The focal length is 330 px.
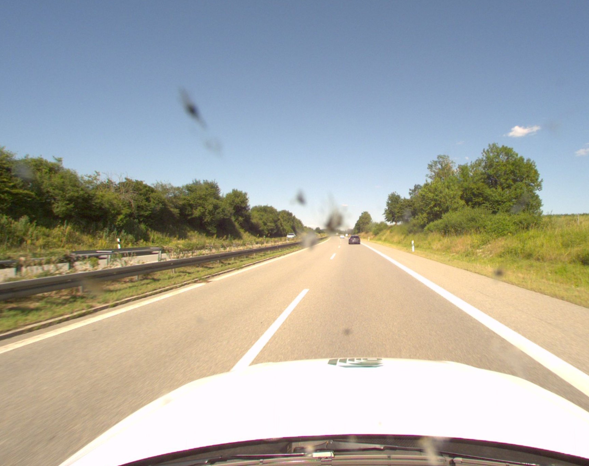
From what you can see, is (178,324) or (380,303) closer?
(178,324)

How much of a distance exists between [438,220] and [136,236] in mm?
35065

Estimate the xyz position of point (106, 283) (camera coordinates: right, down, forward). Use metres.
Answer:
(-4.82, 1.30, 9.79)

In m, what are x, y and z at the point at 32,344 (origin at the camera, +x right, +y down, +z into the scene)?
(-3.71, 1.60, 5.57)

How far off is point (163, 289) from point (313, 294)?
174 inches

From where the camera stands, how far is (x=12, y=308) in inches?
284

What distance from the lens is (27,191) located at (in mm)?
29173

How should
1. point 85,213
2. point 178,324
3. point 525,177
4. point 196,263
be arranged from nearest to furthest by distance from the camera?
point 178,324, point 196,263, point 85,213, point 525,177

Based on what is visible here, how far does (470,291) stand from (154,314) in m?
7.14

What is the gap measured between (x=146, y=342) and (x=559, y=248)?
16.7 m

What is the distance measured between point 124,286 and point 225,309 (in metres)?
3.96

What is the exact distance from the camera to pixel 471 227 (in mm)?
28272

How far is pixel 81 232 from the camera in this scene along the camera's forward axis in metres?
33.4

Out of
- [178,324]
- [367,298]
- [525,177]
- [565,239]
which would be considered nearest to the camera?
[178,324]

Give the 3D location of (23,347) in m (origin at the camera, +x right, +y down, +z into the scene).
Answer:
(-3.73, 1.60, 5.44)

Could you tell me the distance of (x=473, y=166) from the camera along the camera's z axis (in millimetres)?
57268

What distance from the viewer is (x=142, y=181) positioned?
1762 inches

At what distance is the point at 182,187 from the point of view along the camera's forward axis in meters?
57.3

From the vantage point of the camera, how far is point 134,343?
17.4 ft

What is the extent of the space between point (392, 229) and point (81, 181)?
57960 millimetres

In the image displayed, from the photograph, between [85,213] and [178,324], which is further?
[85,213]

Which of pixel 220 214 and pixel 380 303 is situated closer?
pixel 380 303

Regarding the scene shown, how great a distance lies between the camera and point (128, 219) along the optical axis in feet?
133
